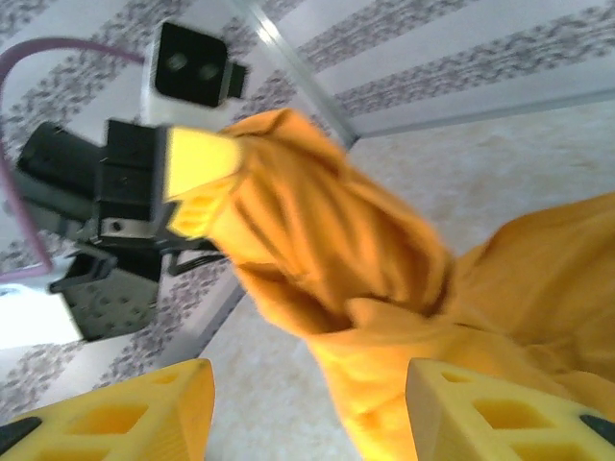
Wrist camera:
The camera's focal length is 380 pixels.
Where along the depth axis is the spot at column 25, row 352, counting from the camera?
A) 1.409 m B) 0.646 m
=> B
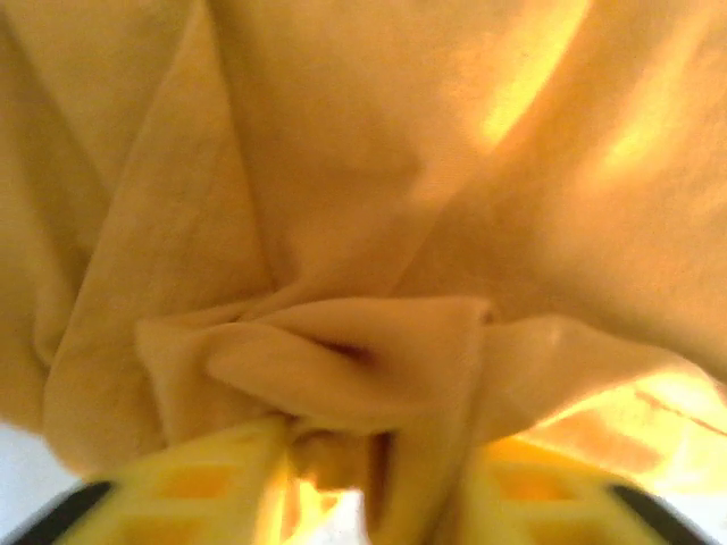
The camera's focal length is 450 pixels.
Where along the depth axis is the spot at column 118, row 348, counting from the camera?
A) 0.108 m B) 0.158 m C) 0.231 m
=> A
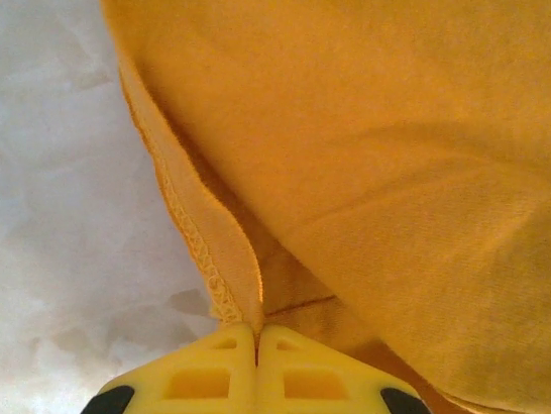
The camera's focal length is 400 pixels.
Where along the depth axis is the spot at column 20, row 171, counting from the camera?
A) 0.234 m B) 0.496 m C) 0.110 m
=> C
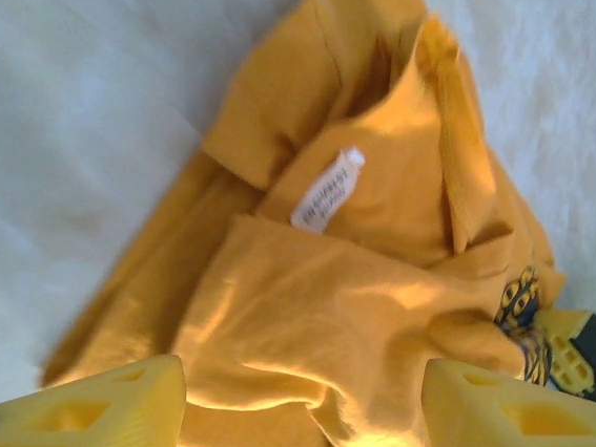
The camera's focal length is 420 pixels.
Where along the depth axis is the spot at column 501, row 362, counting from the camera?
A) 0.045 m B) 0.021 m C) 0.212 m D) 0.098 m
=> C
